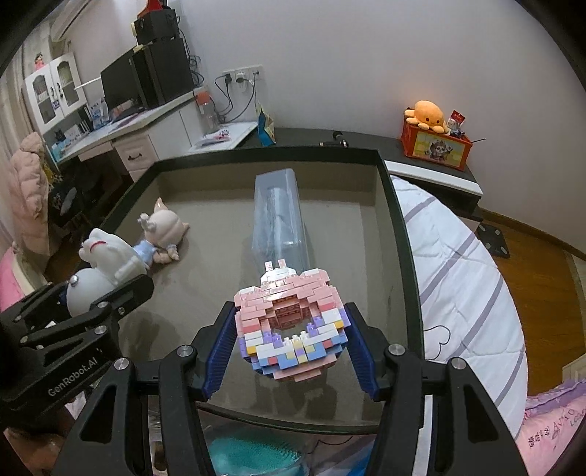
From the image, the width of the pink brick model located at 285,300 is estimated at 2.0 inches.
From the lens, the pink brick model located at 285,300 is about 4.1 inches away.
